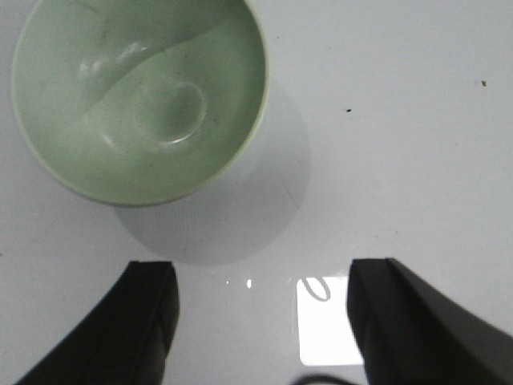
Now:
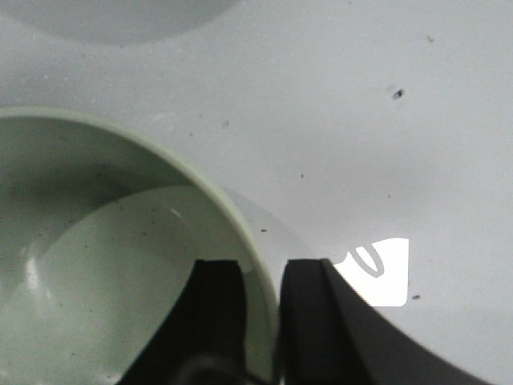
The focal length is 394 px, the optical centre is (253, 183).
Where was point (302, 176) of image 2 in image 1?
[275, 46]
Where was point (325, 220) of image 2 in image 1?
[290, 74]
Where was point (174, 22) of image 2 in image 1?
out of view
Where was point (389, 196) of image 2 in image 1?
[327, 57]
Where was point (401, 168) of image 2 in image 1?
[334, 41]
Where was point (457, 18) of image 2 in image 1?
out of view
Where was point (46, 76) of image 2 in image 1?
out of view
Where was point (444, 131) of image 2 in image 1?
[357, 18]
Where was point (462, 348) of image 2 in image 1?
[379, 152]
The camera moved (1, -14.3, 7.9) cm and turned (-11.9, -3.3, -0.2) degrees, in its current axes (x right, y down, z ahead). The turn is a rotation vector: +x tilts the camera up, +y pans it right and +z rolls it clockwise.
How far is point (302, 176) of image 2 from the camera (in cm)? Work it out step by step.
Match in image 1: (275, 46)
Lens distortion: small
With the camera's turn undone = (275, 46) rotated by (11.9, 3.3, 0.2) degrees = (302, -55)
Parallax in y = -55 − 176 = -231 px
Pixels from centre = -55 − 183 = -238 px
Depth = (focal length × move down − pixels from centre × move ahead) ÷ parallax = (394 × (-14.3) − (-238) × 7.9) ÷ (-231) = (-5634.2 − (-1880.2)) ÷ (-231) = -3754 ÷ (-231) = 16.3 cm
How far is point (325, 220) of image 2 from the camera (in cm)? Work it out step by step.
Match in image 1: (290, 74)
Lens distortion: small
With the camera's turn undone = (290, 74) rotated by (11.9, 3.3, 0.2) degrees = (318, -22)
Parallax in y = -22 − 220 = -242 px
Pixels from centre = -22 − 183 = -205 px
Depth = (focal length × move down − pixels from centre × move ahead) ÷ parallax = (394 × (-14.3) − (-205) × 7.9) ÷ (-242) = (-5634.2 − (-1619.5)) ÷ (-242) = -4014.7 ÷ (-242) = 16.6 cm
